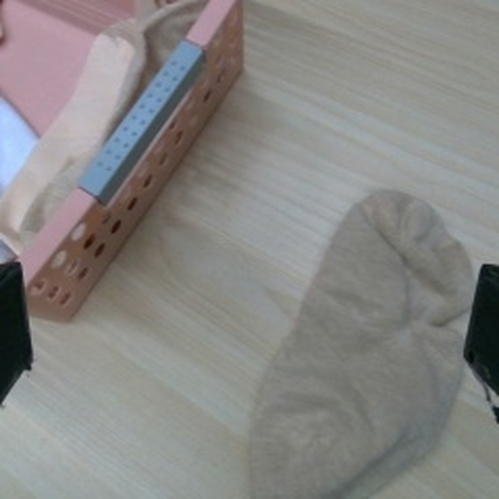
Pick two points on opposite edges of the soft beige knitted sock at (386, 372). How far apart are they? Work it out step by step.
Real span ≈ 7.9 cm
Edge pixels: (296, 328), (451, 404)
Span in pixels = √((451 − 296)² + (404 − 328)²) = 173 px
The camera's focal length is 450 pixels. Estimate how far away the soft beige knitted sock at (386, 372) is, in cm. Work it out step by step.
Distance = focal length × real span ÷ span in pixels = 450 × 7.9 ÷ 173 = 20.5 cm
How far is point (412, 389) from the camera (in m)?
0.22
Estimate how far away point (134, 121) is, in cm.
18.4
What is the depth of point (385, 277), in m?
0.23
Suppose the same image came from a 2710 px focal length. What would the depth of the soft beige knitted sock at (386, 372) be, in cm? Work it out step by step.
Distance = focal length × real span ÷ span in pixels = 2710 × 7.9 ÷ 173 = 123.8 cm
